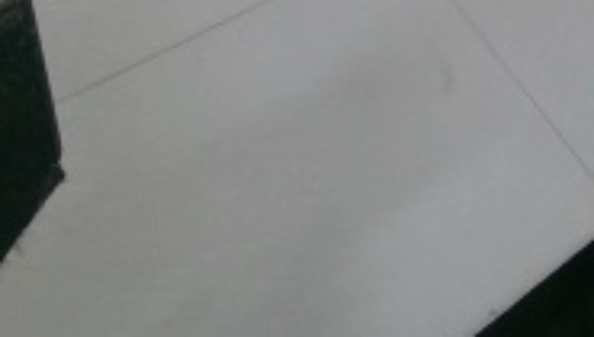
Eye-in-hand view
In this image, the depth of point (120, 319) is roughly 7 in.
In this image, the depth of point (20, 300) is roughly 7 in.
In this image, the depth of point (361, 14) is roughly 8 in.
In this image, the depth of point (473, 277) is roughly 7 in.
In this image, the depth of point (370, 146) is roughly 7 in.
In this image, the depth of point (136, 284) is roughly 7 in.
